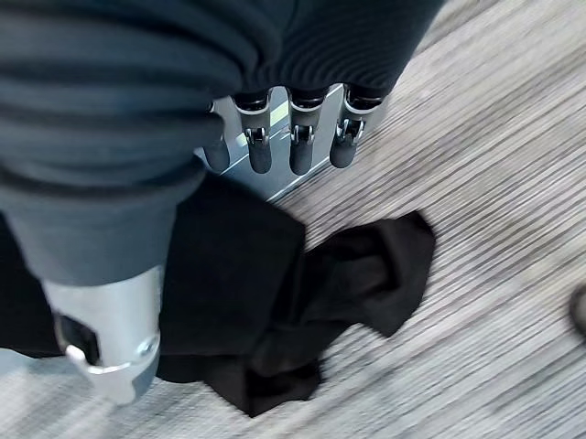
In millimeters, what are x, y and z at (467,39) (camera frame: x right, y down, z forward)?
(196, -200, 299)

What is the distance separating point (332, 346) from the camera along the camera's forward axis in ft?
0.878

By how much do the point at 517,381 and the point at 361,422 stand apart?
136 mm

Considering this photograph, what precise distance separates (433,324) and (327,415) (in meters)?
0.130

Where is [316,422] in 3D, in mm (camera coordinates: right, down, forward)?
(36, 179, 273)

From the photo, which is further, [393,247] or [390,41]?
[393,247]

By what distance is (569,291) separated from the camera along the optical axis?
24.1cm

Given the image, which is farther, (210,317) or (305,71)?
(210,317)

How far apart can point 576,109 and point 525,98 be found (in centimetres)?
4.5

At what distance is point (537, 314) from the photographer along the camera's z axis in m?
0.244

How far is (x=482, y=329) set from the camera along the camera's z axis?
0.829 feet

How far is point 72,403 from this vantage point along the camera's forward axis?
0.342m

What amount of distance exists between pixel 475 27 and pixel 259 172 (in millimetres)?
309

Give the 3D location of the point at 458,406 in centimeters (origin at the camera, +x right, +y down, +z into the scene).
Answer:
(15.4, 15.0, 24.7)

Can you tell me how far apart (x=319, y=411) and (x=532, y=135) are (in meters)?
0.328

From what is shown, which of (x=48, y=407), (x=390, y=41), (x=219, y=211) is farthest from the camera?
(x=48, y=407)

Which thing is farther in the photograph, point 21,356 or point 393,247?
point 21,356

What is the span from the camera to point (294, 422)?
27.8 centimetres

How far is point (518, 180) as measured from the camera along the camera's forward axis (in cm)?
26.6

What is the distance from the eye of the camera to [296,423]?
0.277 metres

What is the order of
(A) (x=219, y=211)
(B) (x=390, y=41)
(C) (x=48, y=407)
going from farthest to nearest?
(C) (x=48, y=407)
(A) (x=219, y=211)
(B) (x=390, y=41)

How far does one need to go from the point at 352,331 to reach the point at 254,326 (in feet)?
0.306

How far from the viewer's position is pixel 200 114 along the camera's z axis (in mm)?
44
